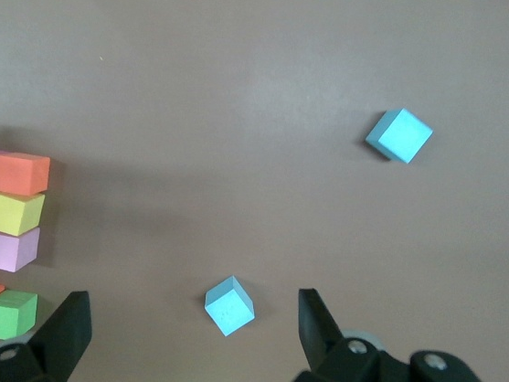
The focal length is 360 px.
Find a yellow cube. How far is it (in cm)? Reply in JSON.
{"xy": [12, 215], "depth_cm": 56.5}
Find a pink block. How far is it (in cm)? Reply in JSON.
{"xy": [8, 253], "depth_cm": 57.4}
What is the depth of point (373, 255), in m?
0.61
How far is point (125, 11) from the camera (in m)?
0.59
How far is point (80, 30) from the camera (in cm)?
59.6
